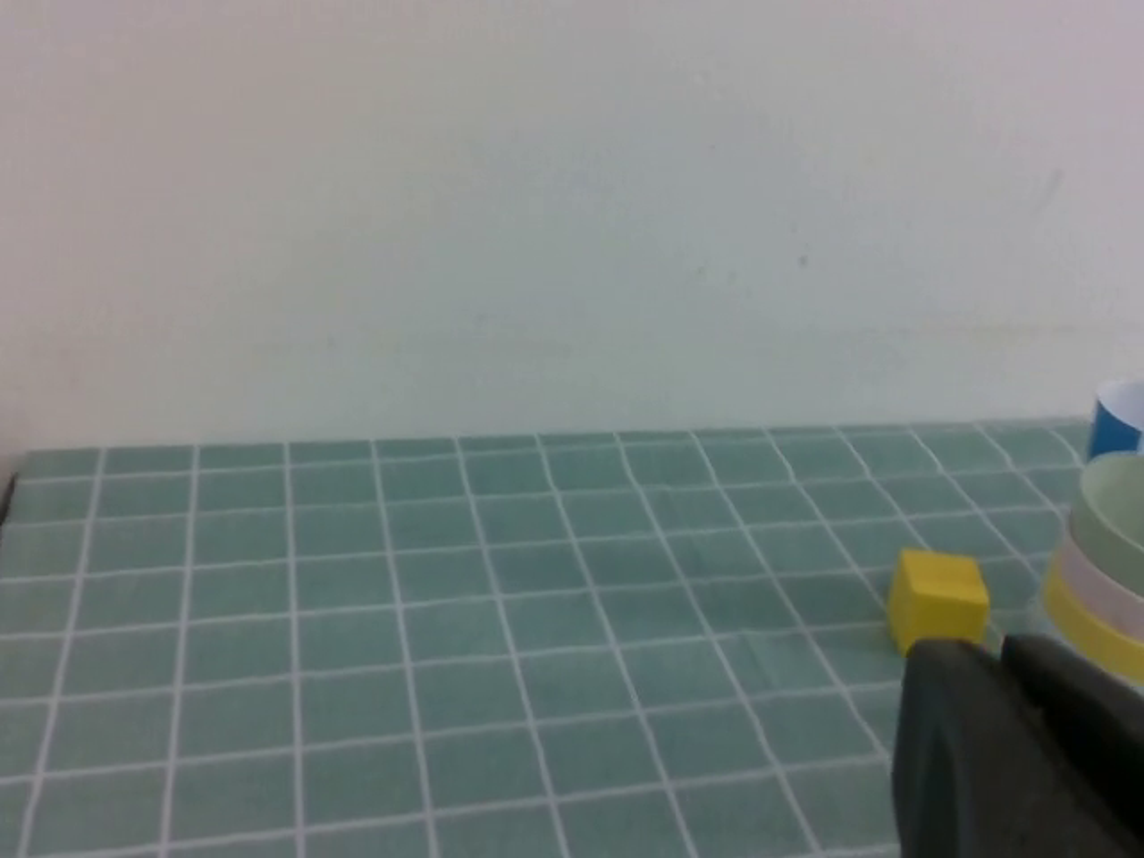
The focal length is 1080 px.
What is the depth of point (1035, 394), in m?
0.745
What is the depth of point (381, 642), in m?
0.502
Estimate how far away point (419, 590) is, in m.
0.537
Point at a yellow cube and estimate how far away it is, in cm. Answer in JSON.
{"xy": [939, 599], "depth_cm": 51.0}
